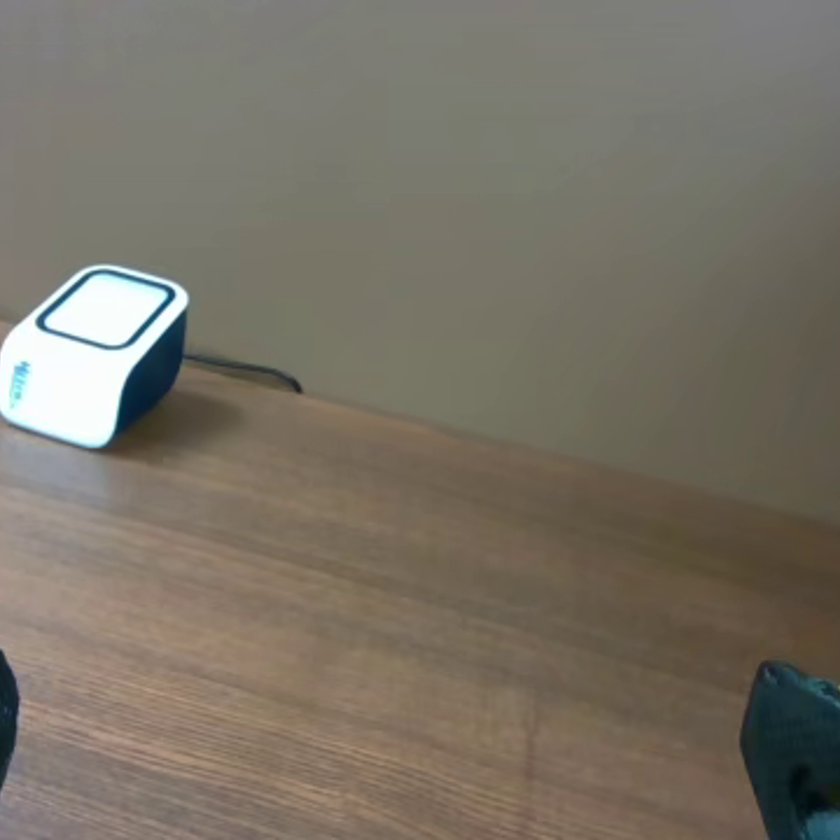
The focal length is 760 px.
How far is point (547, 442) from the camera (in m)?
0.628
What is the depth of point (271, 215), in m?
0.589
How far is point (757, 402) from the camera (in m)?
0.585
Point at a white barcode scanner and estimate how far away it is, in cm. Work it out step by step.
Location: (89, 353)
Edges: (13, 331), (174, 377)
Size in the image = √((174 − 13)² + (377 − 331)²) = 167 px
Actual size ≈ 10.9 cm
Distance = focal length × actual size ÷ size in the image = 760 × 10.9 ÷ 167 = 49.6 cm
